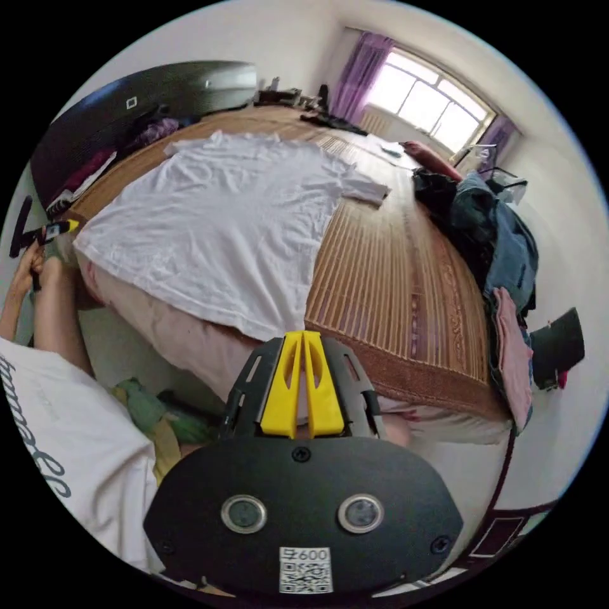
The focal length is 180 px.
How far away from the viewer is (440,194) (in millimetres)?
589

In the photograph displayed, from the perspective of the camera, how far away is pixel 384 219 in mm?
532

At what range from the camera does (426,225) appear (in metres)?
0.58

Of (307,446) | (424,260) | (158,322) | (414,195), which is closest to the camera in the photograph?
(307,446)

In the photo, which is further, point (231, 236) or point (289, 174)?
point (289, 174)

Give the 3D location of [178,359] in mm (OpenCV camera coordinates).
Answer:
(-281, 110, 334)

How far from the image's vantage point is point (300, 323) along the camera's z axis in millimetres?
325

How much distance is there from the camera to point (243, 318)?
311 millimetres

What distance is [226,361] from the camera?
305 mm

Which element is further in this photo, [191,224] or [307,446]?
[191,224]

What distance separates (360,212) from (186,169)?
624 millimetres

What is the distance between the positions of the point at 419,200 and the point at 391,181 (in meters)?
0.17

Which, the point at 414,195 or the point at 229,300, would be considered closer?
the point at 229,300

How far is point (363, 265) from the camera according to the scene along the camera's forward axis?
42.0 centimetres

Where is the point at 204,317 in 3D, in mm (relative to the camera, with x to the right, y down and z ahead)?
(-181, 13, 296)

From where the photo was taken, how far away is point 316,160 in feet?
1.91

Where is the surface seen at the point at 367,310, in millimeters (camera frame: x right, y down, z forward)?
(137, 0, 368)

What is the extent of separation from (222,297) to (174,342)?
0.15 metres

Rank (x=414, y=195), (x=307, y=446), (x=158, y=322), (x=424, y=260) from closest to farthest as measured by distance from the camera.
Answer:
(x=307, y=446) < (x=158, y=322) < (x=424, y=260) < (x=414, y=195)

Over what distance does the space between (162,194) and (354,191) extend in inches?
25.11

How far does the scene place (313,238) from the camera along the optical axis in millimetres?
420

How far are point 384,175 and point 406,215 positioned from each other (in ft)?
1.16

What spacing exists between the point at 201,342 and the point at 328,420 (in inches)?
12.56
